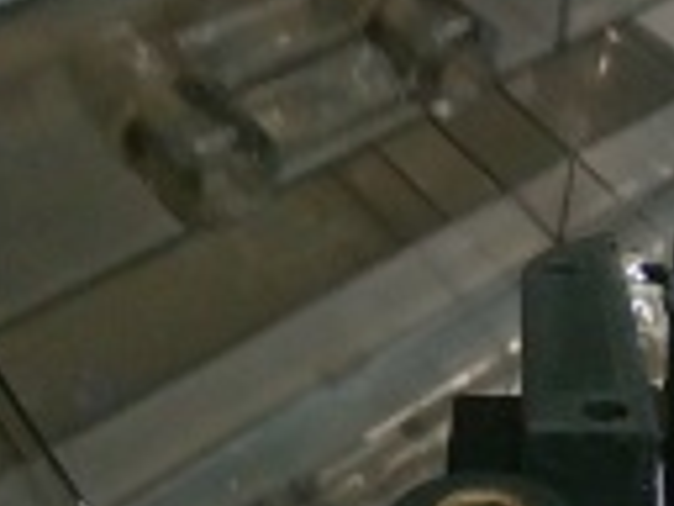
The distance between the camera and pixel (229, 287) comes out to 4.9 in.
The distance between the camera and pixel (260, 392) comes out to 5.5 in.
The distance between the camera and pixel (576, 218) comes out to 6.2 in.
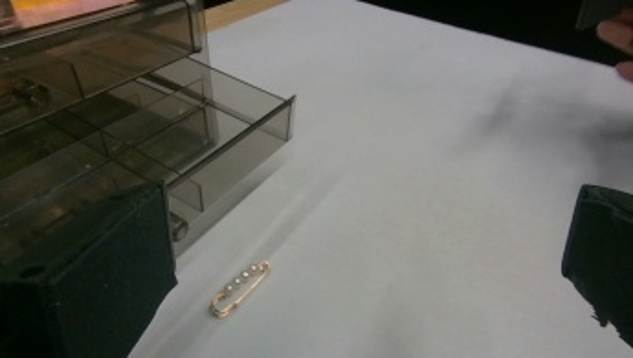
The distance between the camera and pixel (134, 6) comes out to 7.8 in.
The distance between the camera and pixel (373, 235) comes out to 9.3 in.
The distance between the camera and pixel (481, 48) comes out to 18.4 in.
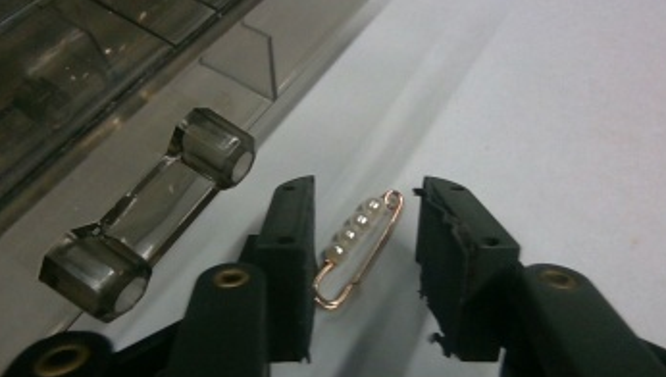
The distance between the camera and pixel (595, 175) comes out to 4.9 in.
The distance between the camera and pixel (253, 68) comes out to 3.0 in.
The distance between the camera and pixel (208, 308) comes out to 2.4 in.
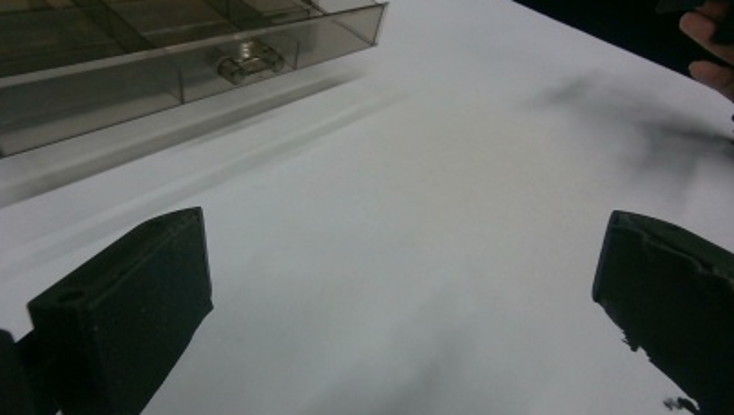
The distance between the camera and pixel (608, 111) comes out to 14.3 in.
The distance between the camera and pixel (26, 325) comes out to 5.4 in.
The distance between the camera and pixel (361, 287) comes out to 7.0 in.
